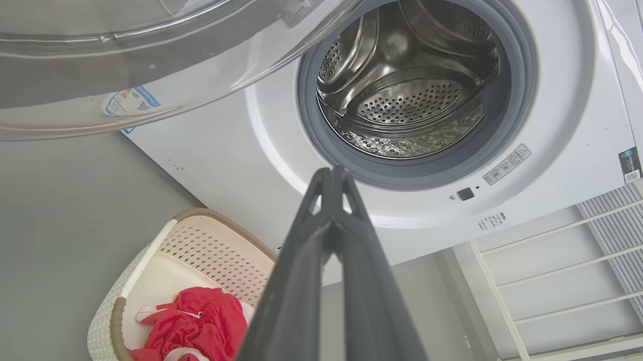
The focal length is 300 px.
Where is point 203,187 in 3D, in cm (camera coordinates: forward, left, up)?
(61.4, 23.9, -1.4)

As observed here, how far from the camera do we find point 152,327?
0.481 m

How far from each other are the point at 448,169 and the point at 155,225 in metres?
0.549

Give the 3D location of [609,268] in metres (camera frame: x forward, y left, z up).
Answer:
(1.736, -1.820, -0.566)

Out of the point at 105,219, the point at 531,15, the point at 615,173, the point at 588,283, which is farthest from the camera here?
the point at 588,283

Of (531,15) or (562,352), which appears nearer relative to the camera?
(531,15)

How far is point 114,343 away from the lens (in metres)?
0.327

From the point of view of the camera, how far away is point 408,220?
56.6cm

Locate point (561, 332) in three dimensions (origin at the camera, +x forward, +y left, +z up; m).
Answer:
(1.980, -1.672, -1.073)

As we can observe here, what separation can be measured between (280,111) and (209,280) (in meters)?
0.357

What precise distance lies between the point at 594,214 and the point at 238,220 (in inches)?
82.13

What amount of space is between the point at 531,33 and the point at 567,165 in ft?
0.697

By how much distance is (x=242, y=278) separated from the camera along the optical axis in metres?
0.594

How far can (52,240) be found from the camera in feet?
1.479

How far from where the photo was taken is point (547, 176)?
442 mm

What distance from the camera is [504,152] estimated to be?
1.471 feet

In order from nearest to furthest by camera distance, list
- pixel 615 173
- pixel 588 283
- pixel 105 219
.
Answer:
pixel 615 173 → pixel 105 219 → pixel 588 283

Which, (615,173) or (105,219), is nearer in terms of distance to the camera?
(615,173)

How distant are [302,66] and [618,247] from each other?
2.285 meters

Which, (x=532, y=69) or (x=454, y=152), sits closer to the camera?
(x=532, y=69)

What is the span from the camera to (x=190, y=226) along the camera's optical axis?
1.637 ft

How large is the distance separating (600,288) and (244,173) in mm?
2414

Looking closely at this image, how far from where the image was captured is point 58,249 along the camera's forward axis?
452 millimetres
